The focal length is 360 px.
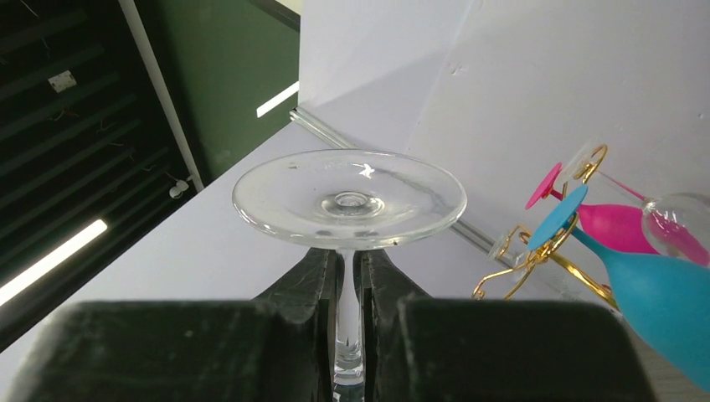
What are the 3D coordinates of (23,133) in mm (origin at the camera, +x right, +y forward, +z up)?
(-1180, 1269, 243)

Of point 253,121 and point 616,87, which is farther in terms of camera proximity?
point 253,121

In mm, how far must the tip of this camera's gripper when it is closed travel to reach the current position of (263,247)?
669

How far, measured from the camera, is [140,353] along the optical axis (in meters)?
0.032

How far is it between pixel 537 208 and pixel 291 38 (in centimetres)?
73.9

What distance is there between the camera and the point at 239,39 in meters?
1.092

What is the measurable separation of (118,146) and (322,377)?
71.88 inches

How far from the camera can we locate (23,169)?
134.0 centimetres

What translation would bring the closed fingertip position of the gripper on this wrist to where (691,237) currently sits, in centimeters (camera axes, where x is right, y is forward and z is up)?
(31.7, 18.7, -1.6)

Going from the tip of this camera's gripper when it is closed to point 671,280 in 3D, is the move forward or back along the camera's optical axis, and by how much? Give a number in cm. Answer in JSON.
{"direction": "forward", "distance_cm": 12.7}

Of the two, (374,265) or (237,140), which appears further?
(237,140)

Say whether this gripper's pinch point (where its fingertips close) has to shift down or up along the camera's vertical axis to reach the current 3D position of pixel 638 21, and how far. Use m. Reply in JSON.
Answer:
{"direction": "up", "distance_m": 0.245}

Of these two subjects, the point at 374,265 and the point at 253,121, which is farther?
the point at 253,121

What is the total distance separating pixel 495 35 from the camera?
0.554 metres

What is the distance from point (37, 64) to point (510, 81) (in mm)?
1461

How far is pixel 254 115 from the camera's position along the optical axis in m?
1.325

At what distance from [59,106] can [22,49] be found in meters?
0.214

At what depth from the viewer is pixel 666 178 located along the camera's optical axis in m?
0.553

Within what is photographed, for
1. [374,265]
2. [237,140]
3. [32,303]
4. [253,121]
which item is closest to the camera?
[374,265]

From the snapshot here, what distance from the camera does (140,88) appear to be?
4.863 ft

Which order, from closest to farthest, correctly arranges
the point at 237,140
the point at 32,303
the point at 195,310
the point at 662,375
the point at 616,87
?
the point at 195,310 < the point at 616,87 < the point at 662,375 < the point at 237,140 < the point at 32,303

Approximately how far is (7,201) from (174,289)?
1.184 metres

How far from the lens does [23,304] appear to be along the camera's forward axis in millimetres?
1643

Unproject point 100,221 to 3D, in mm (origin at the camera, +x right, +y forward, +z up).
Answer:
(-1232, 1717, -93)

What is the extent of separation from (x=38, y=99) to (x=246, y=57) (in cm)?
77.5

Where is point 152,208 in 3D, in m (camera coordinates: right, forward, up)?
(-1.086, 1.911, -0.032)

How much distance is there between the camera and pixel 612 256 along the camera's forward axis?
306mm
